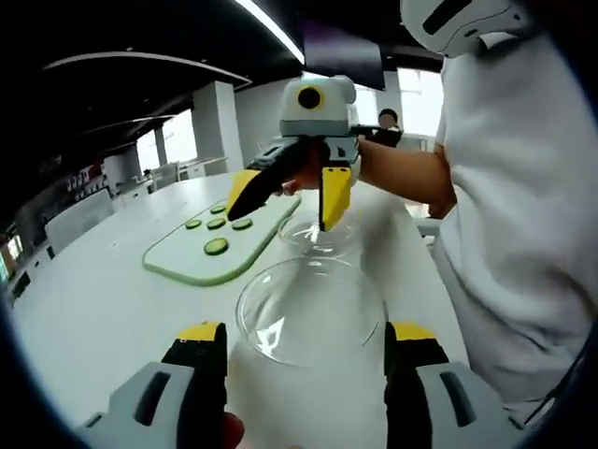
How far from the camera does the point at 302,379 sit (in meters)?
0.10

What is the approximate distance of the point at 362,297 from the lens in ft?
0.50

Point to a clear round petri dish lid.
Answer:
(311, 309)

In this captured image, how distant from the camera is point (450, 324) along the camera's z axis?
0.354ft

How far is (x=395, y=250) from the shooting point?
0.682ft

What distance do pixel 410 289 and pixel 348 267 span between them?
6.7 centimetres

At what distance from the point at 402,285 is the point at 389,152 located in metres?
0.22

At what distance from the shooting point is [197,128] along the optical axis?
3.78m

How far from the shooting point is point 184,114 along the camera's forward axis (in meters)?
4.10

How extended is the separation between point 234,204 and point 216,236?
0.16 m

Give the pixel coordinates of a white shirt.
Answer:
(514,215)

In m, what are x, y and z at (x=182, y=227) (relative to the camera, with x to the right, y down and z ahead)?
(-0.233, 0.000, 0.322)

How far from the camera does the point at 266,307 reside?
0.15 m

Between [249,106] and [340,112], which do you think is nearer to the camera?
[340,112]

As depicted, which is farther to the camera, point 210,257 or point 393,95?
point 393,95

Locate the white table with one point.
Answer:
(103,309)

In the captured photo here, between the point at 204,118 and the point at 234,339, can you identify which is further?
the point at 204,118

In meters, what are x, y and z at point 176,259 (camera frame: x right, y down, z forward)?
(-0.172, 0.042, 0.220)

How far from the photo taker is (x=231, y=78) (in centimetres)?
342.7

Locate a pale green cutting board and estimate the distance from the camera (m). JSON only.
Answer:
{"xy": [187, 263], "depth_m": 0.211}

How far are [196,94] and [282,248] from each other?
5171 mm
